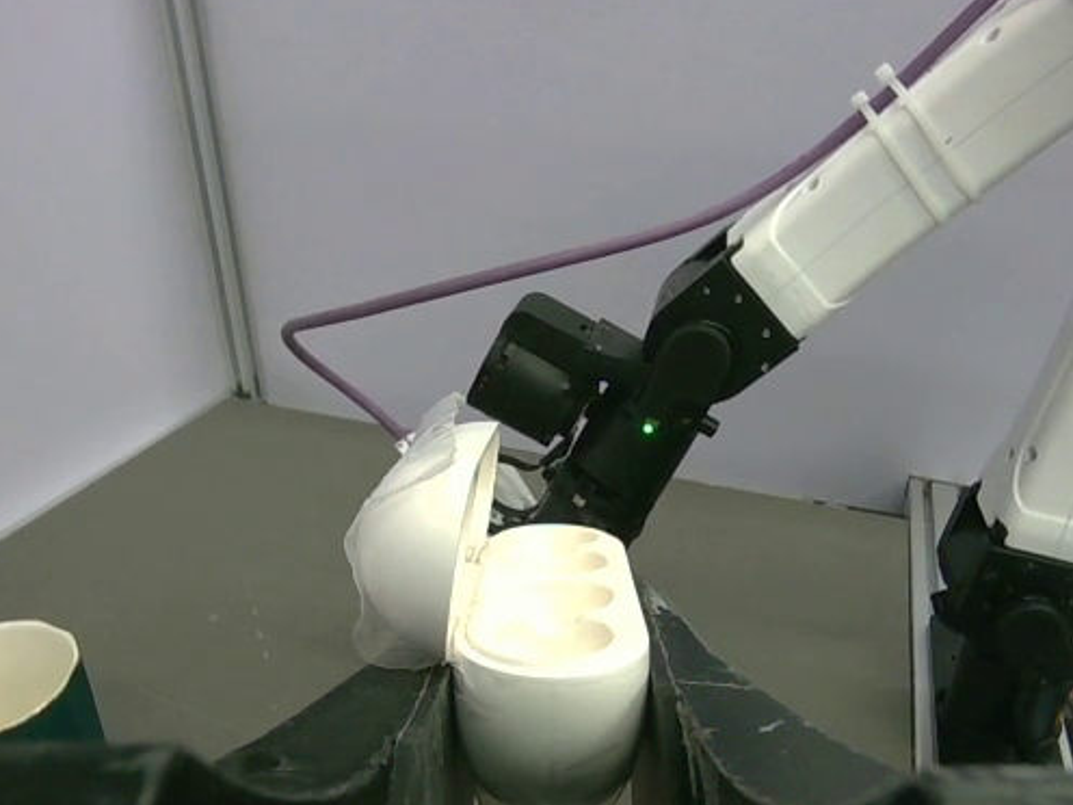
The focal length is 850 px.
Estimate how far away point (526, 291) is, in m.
0.820
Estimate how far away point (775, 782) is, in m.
0.067
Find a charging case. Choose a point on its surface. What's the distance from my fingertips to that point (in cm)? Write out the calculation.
Where the fingertips would meet: at (552, 603), depth ≈ 14.9 cm
Charging case: at (528, 606), depth ≈ 11.2 cm
Ahead = object depth - fingertip depth = 11.2 - 14.9 = -3.7 cm
Right of the fingertips ≈ -0.3 cm
Down from the fingertips ≈ -0.4 cm
Total distance = sqrt(ahead^2 + right^2 + down^2) = sqrt((-3.7)^2 + (-0.3)^2 + (-0.4)^2) = 3.7 cm
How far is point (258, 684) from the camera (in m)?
0.550
